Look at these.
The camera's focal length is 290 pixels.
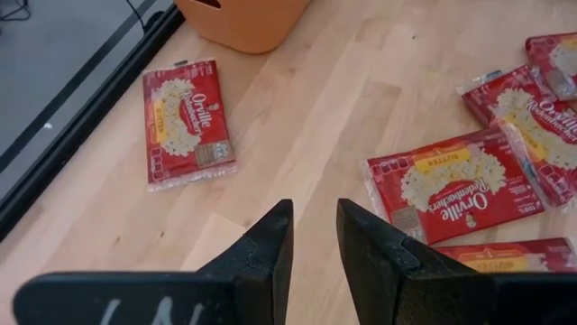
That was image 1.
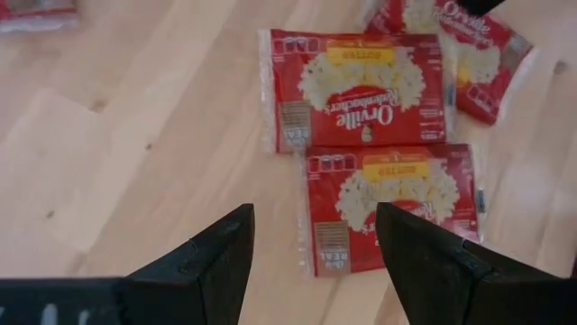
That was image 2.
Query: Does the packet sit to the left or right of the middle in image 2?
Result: left
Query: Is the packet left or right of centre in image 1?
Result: right
